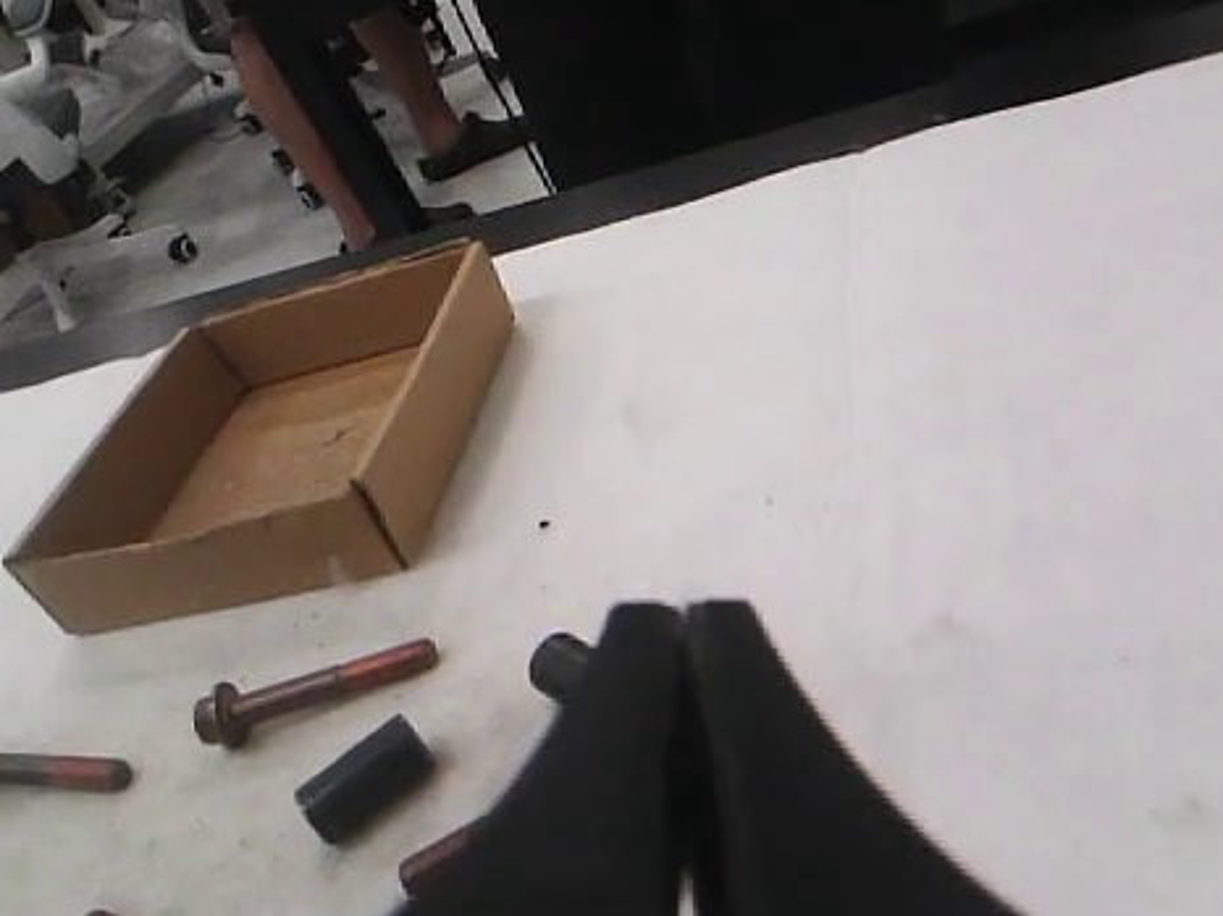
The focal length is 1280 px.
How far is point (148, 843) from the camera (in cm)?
36.8
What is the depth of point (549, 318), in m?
0.528
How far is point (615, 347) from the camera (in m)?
0.493
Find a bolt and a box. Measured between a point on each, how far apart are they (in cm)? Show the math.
Bolt: at (316, 688), depth: about 38.7 cm
Box: at (200, 568), depth: about 44.4 cm
Offset across the image: about 6.1 cm
Depth offset = 44.4 - 38.7 = 5.7 cm
Straight-line distance = sqrt(offset across the image^2 + depth offset^2) = sqrt(6.1^2 + 5.7^2) = 8.3 cm
